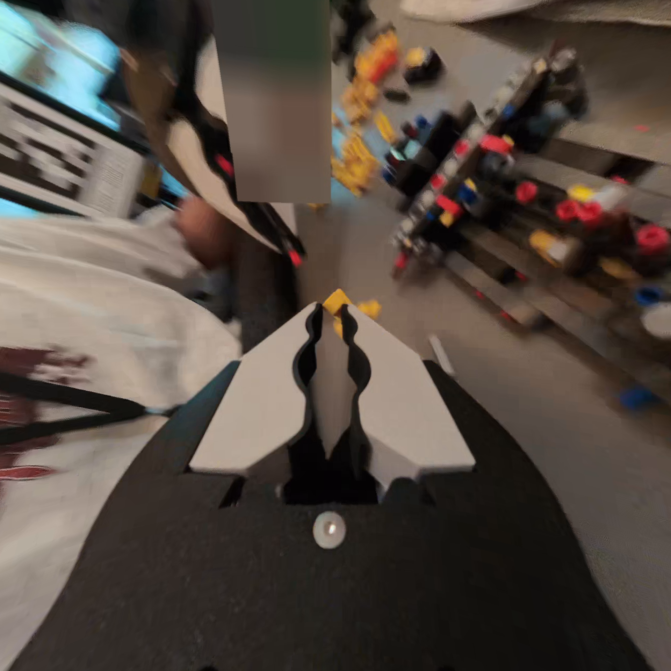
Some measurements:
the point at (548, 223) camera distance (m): 0.097
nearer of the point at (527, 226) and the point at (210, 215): point at (527, 226)
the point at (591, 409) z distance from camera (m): 0.102
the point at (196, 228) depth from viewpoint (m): 0.399
